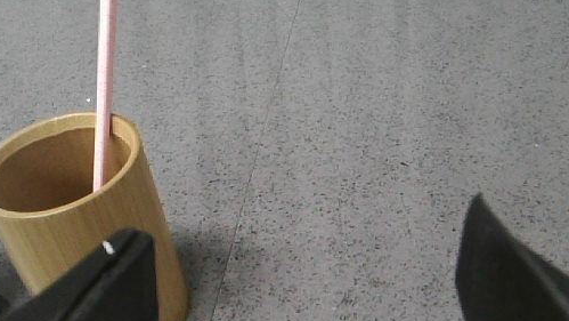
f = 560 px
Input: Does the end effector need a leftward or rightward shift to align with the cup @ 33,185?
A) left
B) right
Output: A
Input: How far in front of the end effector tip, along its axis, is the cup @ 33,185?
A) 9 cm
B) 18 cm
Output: B
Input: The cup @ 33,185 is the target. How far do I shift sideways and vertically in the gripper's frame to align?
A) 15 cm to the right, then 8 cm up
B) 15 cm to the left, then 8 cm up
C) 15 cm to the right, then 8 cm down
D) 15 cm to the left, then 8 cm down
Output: D
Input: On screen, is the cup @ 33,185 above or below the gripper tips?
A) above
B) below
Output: A
